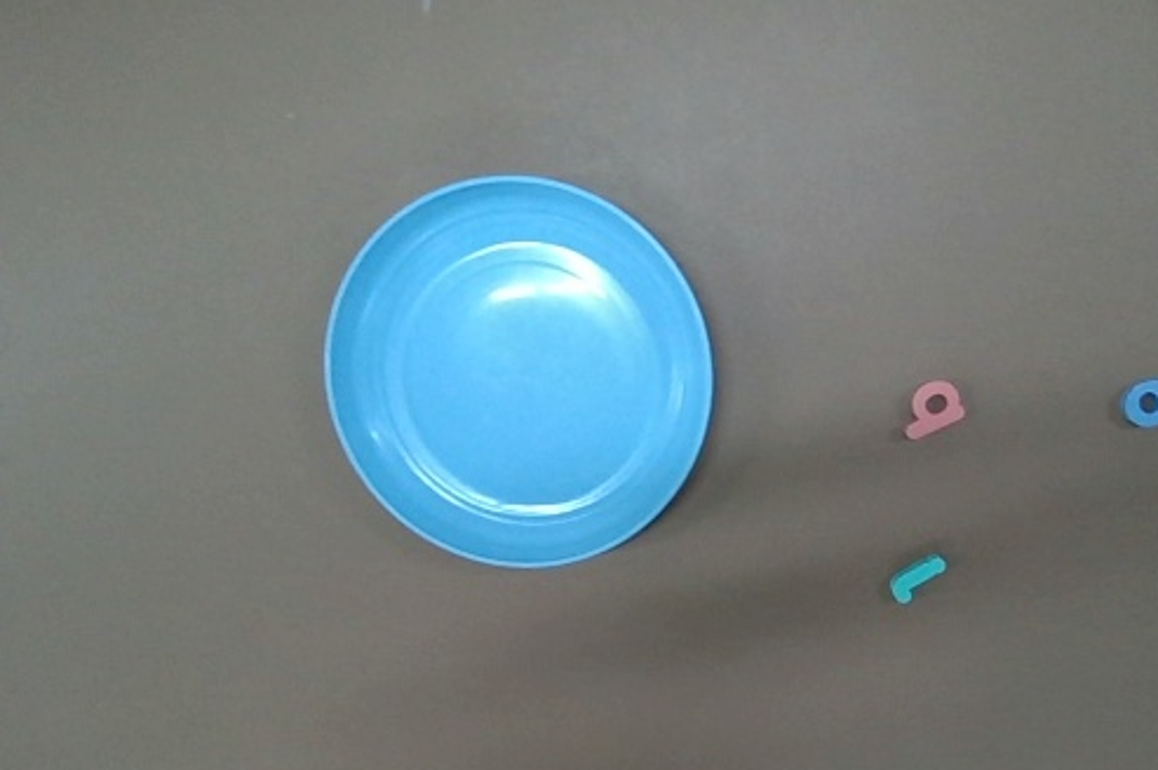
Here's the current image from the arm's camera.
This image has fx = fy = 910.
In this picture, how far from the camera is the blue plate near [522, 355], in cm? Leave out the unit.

47.7

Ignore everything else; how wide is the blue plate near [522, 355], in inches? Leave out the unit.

7.7

